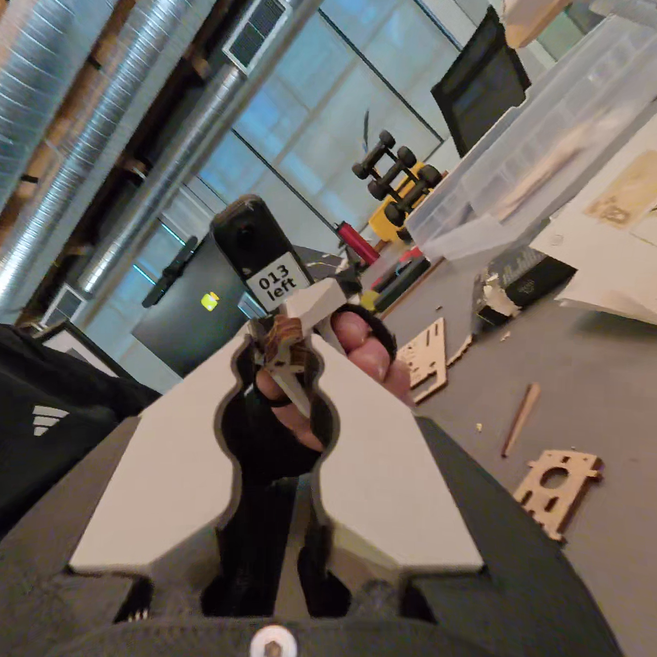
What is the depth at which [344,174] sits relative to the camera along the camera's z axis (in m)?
5.074

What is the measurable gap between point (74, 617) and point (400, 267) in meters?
0.902

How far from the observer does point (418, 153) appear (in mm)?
4958

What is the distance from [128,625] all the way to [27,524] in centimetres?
3.0

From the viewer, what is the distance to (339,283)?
21.5 centimetres

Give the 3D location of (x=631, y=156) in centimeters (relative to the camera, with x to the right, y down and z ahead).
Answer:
(15.6, -8.7, 24.6)

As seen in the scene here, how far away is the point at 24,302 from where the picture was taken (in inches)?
137.43

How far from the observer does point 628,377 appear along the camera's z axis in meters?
0.218

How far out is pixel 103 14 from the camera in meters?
2.521

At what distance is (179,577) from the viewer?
0.189 ft

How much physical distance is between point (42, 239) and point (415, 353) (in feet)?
12.841

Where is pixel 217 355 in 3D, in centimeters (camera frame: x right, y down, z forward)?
(-3.3, 0.9, 11.4)

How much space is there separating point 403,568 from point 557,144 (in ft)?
1.920

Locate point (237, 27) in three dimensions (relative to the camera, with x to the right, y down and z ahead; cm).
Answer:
(-92.0, -283.0, 413.2)

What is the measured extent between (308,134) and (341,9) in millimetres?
1205

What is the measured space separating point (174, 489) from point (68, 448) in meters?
0.276

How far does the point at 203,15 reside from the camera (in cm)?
322.1

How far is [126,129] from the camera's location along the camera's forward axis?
333.8 centimetres
